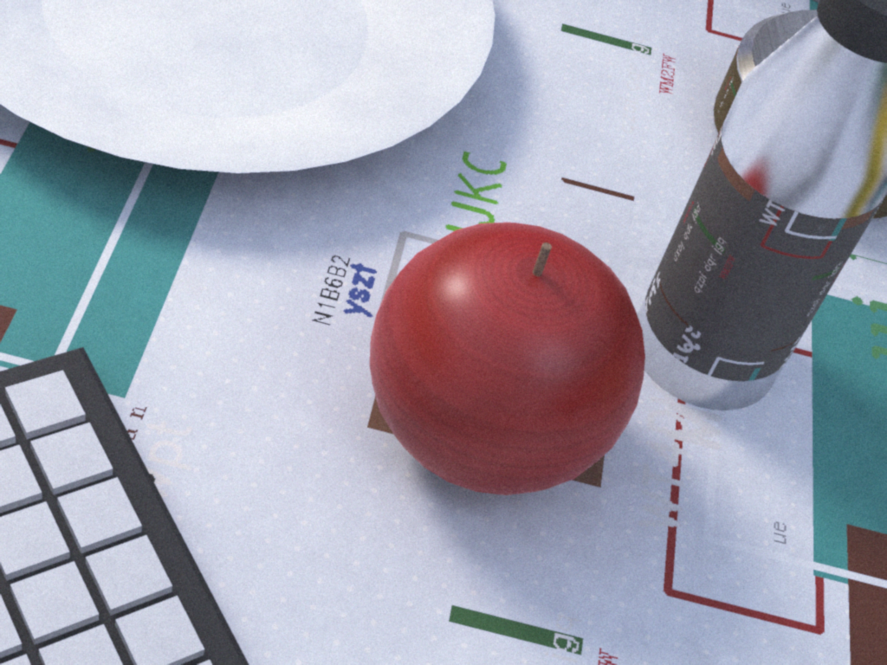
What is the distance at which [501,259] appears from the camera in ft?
1.24

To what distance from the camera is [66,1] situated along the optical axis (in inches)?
20.08

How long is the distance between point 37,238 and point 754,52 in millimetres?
259

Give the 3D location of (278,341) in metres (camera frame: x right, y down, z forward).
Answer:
(-0.050, 0.003, 0.434)

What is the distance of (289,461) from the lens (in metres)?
0.41

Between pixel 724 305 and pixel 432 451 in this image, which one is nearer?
pixel 432 451

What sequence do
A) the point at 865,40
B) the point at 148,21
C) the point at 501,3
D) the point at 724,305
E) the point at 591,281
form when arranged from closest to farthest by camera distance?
the point at 865,40 < the point at 591,281 < the point at 724,305 < the point at 148,21 < the point at 501,3

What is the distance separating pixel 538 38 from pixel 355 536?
242mm

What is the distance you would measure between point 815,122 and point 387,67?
0.622 feet

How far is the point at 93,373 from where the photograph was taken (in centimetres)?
39.7

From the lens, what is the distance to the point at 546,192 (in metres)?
0.50

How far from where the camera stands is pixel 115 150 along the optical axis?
1.453 ft

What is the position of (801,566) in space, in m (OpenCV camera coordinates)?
(0.104, 0.068, 0.418)

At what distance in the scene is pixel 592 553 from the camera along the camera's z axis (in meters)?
0.41

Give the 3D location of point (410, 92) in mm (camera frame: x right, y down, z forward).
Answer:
(-12, -83, 499)

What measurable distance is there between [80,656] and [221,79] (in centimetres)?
23.0

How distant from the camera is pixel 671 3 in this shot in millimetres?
589

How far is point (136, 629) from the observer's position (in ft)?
1.13

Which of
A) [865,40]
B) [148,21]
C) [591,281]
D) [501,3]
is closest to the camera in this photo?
[865,40]

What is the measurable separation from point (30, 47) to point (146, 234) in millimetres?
86

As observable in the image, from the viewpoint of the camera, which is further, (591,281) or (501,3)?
(501,3)

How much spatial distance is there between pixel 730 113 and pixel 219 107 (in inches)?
7.18

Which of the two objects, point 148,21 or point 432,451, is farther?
point 148,21
